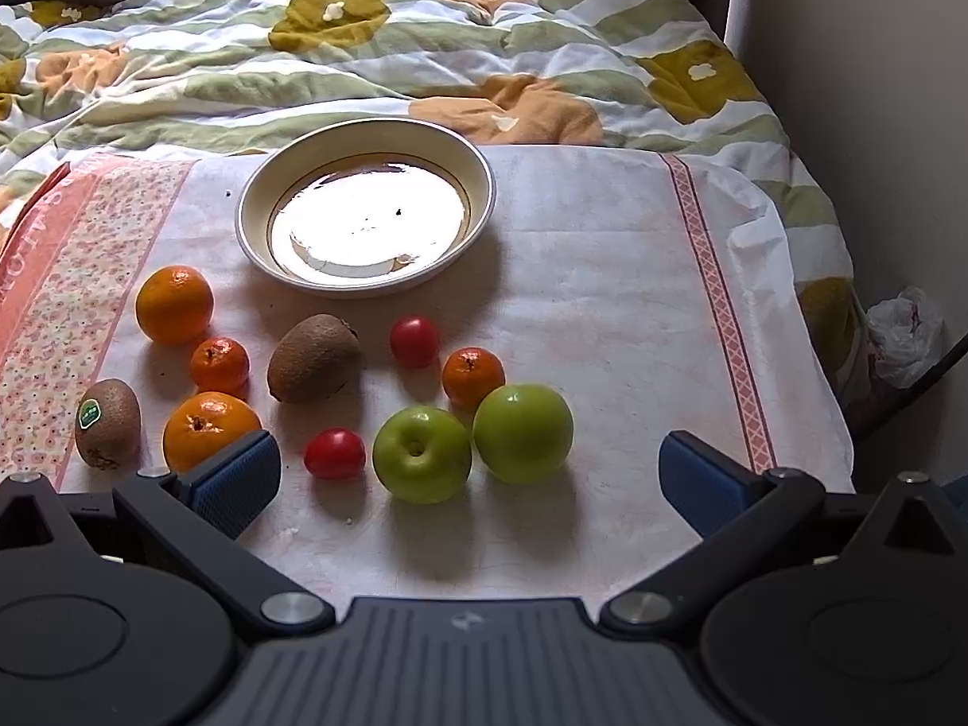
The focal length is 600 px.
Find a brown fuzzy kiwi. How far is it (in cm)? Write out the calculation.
Location: (316, 357)
Opposite edges: (273, 397), (350, 328)
Size in the image = √((350 - 273)² + (397 - 328)²) = 103 px
Actual size ≈ 6.3 cm
Distance = focal length · actual size / size in the image = 600 · 6.3 / 103 = 36.7 cm
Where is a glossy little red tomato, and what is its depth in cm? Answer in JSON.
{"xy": [334, 454], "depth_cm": 31.9}
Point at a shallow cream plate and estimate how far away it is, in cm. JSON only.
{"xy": [365, 207], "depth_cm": 47.1}
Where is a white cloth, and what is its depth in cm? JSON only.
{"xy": [581, 285], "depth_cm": 42.3}
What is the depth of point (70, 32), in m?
1.133
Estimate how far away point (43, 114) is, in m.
0.962
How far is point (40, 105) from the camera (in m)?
0.960
